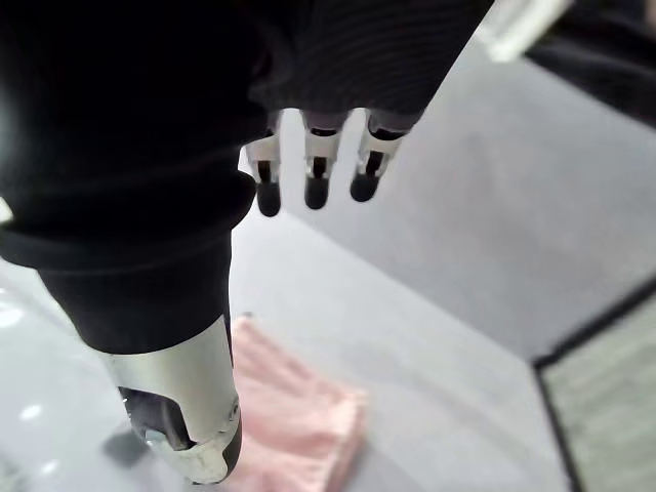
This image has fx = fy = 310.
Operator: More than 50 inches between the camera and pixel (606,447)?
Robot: no
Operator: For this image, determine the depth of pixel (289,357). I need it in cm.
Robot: Roughly 74.9 centimeters.
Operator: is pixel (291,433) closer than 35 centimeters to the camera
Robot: no
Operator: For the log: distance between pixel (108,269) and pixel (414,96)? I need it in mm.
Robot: Roughly 74 millimeters.
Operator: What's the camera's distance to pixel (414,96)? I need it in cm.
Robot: Looks like 6.9 centimeters.
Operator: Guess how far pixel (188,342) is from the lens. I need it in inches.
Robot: 4.9 inches or so.
